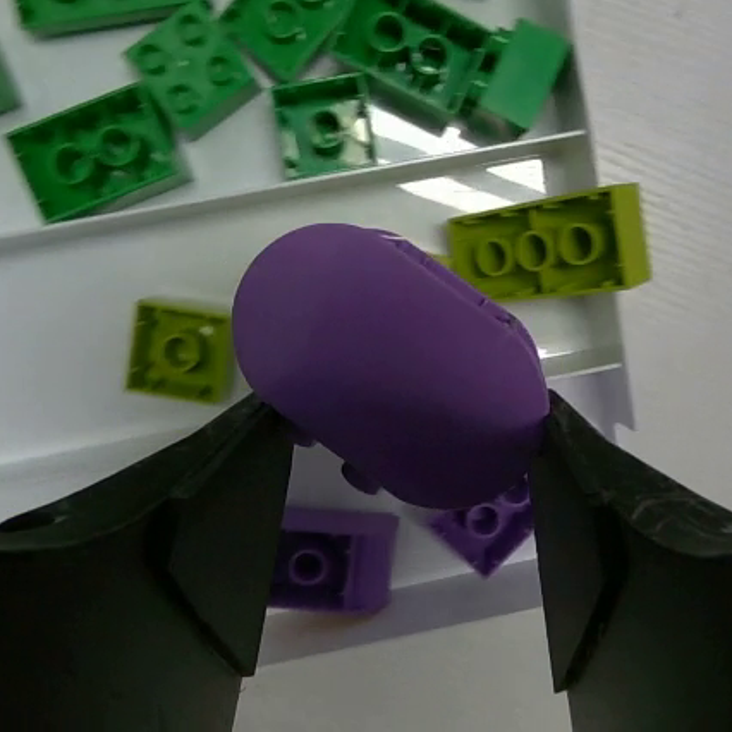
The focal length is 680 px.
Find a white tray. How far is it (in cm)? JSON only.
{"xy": [18, 414], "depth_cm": 24.7}
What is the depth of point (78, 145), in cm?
22.0
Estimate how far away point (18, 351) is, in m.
0.24
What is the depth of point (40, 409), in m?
0.25
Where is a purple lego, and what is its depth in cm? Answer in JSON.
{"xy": [334, 561], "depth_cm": 24.2}
